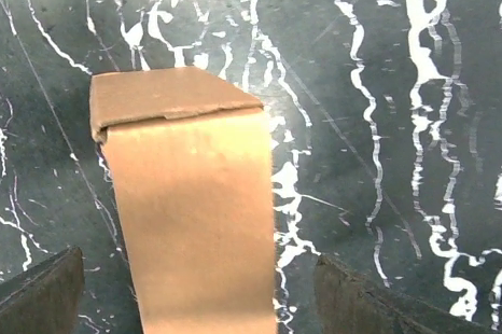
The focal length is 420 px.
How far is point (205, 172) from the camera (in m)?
0.129
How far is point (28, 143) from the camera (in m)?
0.206
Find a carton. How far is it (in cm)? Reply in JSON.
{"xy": [183, 137], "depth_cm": 12.3}
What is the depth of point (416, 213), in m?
0.275
